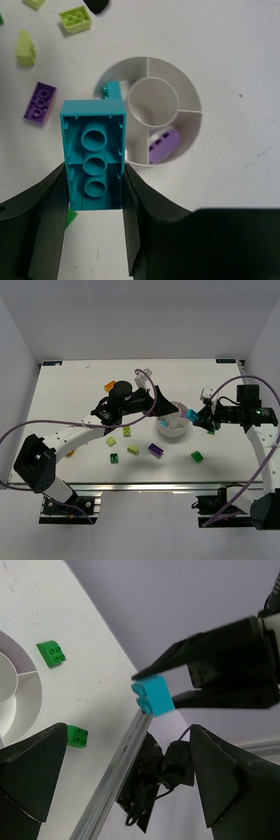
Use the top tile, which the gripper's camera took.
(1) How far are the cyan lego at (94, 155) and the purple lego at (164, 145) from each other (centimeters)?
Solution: 21.9cm
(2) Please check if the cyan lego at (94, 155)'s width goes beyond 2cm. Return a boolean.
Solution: True
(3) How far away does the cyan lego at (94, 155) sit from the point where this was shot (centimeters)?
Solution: 12.0cm
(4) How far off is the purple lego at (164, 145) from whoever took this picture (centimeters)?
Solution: 32.1cm
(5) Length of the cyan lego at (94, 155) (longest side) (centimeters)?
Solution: 6.4cm
